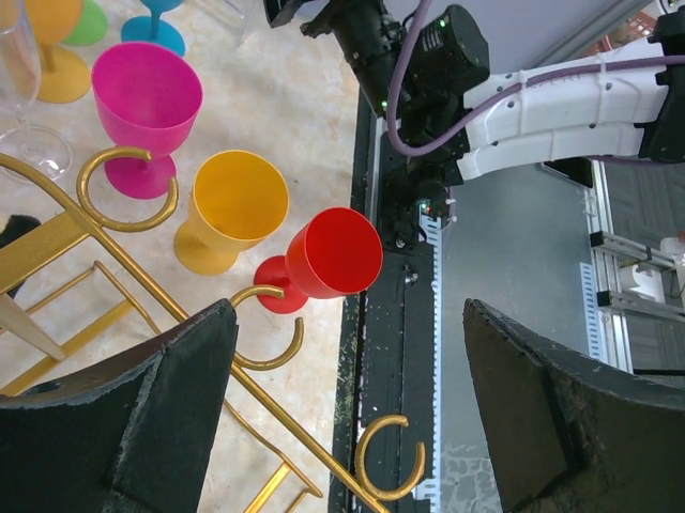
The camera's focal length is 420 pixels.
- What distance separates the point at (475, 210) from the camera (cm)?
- approximately 71.8 cm
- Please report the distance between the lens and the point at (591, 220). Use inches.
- approximately 34.1 in
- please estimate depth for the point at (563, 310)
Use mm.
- approximately 755 mm
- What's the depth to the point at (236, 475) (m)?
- approximately 0.449 m
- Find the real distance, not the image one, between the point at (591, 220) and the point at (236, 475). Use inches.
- approximately 32.2 in
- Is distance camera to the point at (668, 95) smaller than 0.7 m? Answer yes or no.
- yes
